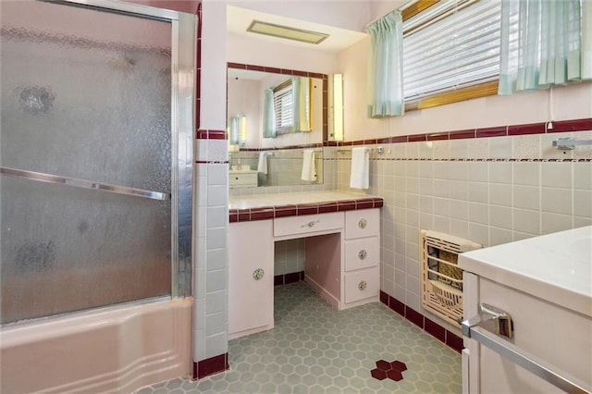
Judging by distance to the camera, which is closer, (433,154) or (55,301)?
(55,301)

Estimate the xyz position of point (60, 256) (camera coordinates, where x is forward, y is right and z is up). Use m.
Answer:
(1.37, -1.05, -0.27)

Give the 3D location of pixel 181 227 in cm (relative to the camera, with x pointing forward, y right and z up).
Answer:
(149, -56, -15)

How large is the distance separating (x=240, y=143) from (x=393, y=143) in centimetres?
110

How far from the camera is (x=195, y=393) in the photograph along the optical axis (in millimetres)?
1361

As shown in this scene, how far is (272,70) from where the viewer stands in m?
2.34

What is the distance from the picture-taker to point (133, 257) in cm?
148

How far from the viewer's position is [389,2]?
2031mm

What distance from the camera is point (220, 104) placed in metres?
1.46

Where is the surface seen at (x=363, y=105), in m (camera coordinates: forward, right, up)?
(2.32, 0.52, 0.69)

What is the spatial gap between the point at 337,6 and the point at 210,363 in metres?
2.32

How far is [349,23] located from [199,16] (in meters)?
1.15

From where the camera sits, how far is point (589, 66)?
1.09 metres

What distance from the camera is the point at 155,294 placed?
1490 mm

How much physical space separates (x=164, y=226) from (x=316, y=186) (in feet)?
4.53

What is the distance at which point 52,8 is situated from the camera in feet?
4.33

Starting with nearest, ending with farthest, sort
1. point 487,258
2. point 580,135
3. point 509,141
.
point 487,258 < point 580,135 < point 509,141

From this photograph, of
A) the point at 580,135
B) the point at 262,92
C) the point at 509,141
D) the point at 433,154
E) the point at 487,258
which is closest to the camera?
the point at 487,258

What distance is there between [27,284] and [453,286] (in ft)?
6.70

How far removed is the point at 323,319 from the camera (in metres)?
1.97

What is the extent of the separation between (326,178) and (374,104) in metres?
0.76

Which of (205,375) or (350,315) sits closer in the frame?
(205,375)
